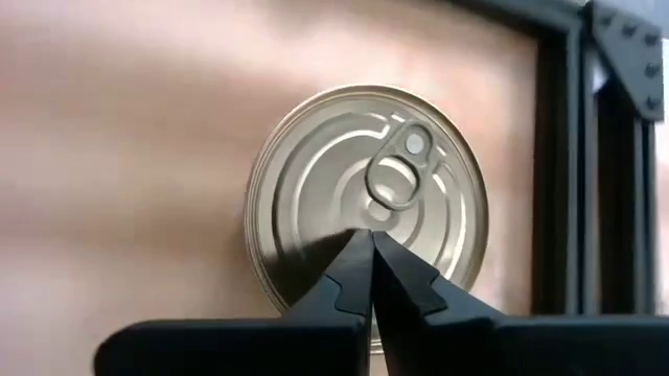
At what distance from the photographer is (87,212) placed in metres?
0.113

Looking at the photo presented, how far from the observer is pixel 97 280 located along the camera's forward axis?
4.46 inches

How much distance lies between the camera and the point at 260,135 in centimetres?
13.6

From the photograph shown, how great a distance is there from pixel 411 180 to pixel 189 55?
9.6 cm

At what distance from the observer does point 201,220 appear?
126mm

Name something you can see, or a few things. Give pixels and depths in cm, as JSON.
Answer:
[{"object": "gold-lidded tin", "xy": [365, 198], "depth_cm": 12.1}]

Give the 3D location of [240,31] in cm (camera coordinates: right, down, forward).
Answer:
(-4.0, -6.4, 13.5)

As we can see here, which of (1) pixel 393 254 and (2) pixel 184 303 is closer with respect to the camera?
(1) pixel 393 254

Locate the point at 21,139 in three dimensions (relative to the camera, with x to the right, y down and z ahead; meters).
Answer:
(-0.102, -0.016, 0.107)

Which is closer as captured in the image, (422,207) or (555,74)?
(422,207)

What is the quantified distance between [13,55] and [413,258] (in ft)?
0.455

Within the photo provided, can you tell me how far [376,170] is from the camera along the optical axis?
0.122m

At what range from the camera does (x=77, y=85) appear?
11.4 centimetres

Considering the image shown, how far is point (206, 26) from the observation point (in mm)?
130

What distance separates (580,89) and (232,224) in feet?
0.627

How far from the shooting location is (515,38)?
187 mm

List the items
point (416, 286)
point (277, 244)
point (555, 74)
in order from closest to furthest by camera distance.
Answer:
point (416, 286) → point (277, 244) → point (555, 74)

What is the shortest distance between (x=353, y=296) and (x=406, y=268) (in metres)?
0.017
